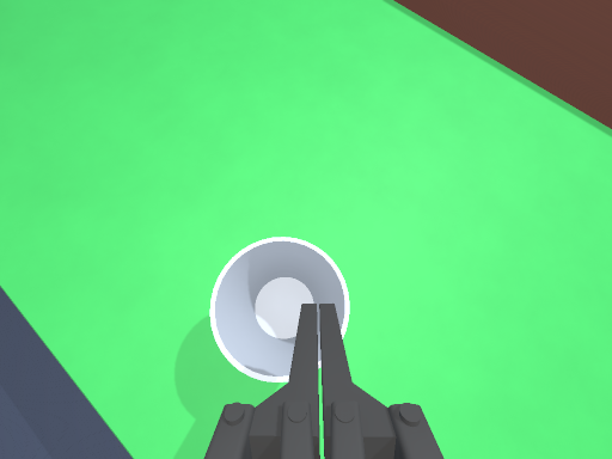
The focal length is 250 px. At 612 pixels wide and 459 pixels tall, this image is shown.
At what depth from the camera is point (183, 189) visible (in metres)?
0.267

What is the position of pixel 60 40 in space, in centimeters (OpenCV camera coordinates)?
(-32.4, -25.0, 32.7)

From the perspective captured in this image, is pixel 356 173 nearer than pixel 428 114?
Yes

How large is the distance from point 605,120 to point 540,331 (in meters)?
0.365

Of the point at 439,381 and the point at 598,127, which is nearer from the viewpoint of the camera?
the point at 439,381

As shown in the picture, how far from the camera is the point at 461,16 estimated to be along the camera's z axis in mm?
395

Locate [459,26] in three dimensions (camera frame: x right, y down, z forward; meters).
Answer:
(0.252, -0.332, 0.407)

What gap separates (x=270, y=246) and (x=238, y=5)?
15.85 inches

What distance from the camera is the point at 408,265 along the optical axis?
25.3cm

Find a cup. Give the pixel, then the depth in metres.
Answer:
[273, 304], 0.230 metres

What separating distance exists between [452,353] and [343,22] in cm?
45.1

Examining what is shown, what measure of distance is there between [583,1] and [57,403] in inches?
58.91

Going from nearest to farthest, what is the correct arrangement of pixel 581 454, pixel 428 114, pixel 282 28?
pixel 581 454
pixel 428 114
pixel 282 28

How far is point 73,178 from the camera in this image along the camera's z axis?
0.265 meters

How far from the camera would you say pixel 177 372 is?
0.212m

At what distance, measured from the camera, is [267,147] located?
0.290 m

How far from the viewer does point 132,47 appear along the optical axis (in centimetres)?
33.0

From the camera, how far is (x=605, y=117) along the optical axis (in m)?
0.367
